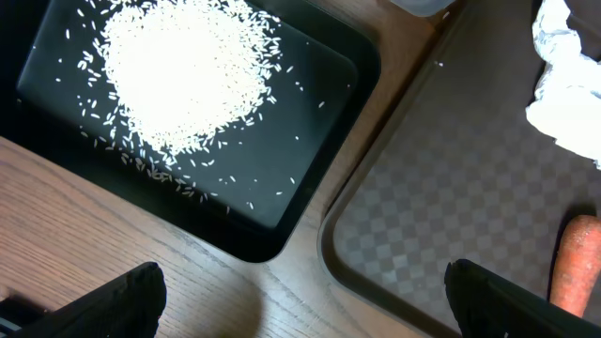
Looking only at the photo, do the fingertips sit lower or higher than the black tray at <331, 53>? lower
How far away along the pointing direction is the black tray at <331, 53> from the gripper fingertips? 19.3 centimetres
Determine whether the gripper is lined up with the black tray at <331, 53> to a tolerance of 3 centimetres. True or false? false
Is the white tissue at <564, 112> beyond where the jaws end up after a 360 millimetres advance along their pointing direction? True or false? false
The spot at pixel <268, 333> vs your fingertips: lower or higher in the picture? lower
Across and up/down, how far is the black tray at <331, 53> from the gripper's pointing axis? right by 2.3 centimetres; up by 4.9 centimetres
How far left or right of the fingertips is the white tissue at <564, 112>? right by 21.1 centimetres
